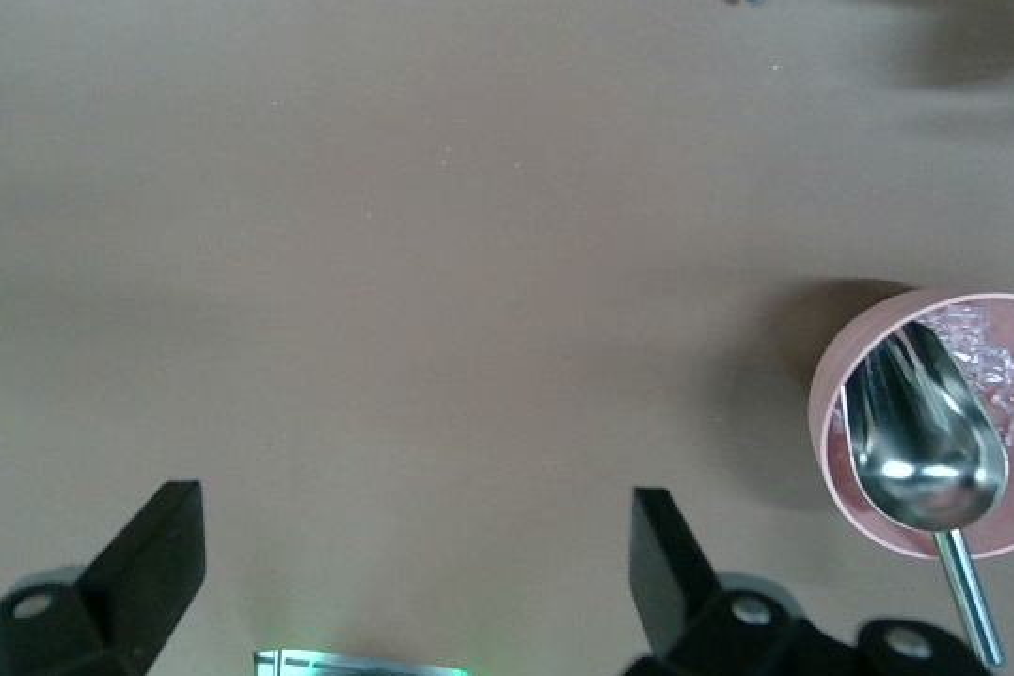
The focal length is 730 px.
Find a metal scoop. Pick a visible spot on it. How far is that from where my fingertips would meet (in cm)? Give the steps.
Where the fingertips would meet: pixel (423, 503), depth ≈ 16.4 cm
Metal scoop: pixel (922, 443), depth ≈ 51.2 cm
Ahead = object depth - fingertip depth = 51.2 - 16.4 = 34.8 cm
Right of the fingertips ≈ 33.1 cm
Down from the fingertips ≈ 8.6 cm
Total distance = sqrt(ahead^2 + right^2 + down^2) = sqrt(34.8^2 + 33.1^2 + 8.6^2) = 48.8 cm
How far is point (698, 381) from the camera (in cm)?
57.5
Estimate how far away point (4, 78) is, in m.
0.537
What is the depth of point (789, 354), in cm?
56.7
